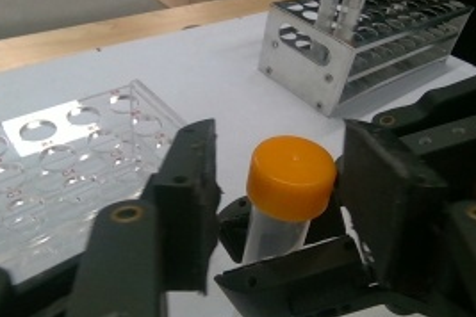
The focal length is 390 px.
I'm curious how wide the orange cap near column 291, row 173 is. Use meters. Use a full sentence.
The real-world width of the orange cap near column 291, row 173 is close to 0.020 m.

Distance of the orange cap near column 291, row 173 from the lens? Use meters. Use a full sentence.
The distance from the camera to the orange cap near column 291, row 173 is 0.093 m.

